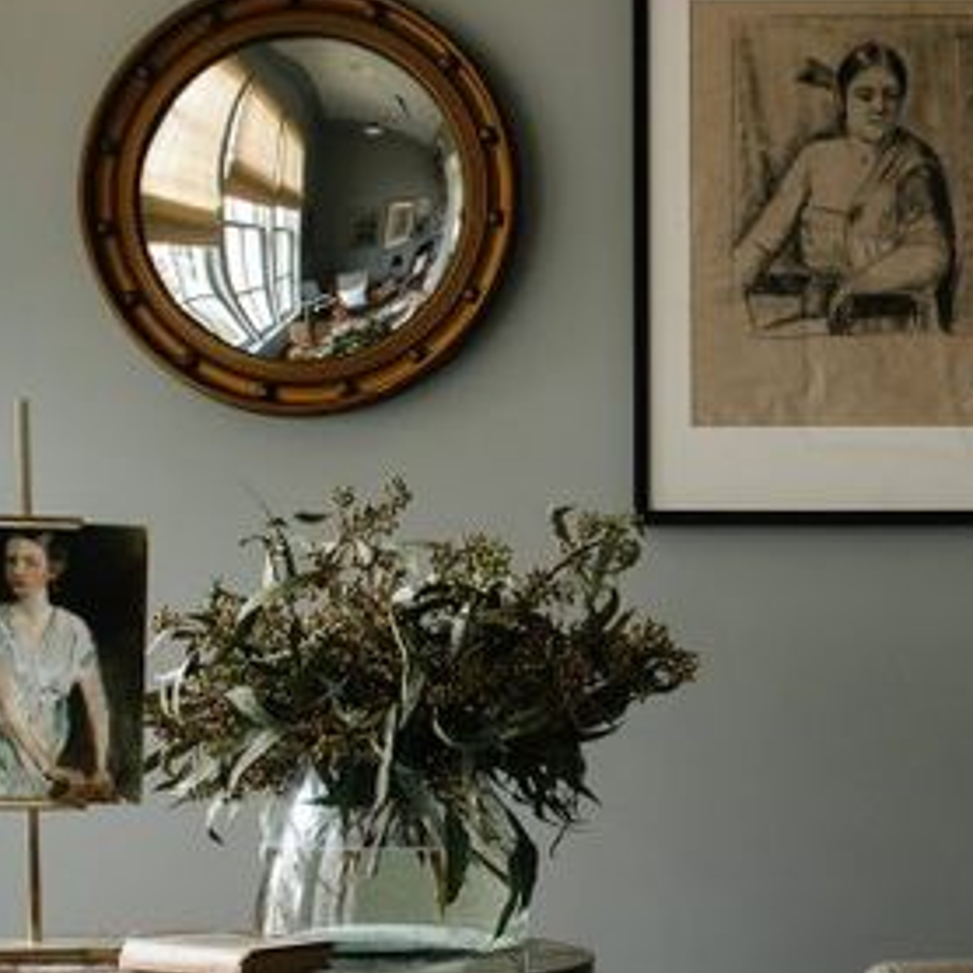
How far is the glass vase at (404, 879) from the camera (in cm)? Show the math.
Edges: (260, 849), (533, 901)
True size ≈ 26.8 cm
Apparent size = √((533 − 260)² + (901 − 849)²) = 278 px
Focal length ≈ 2750 px
Depth = focal length × true size / apparent size = 2750 × 26.8 / 278 = 265.1 cm
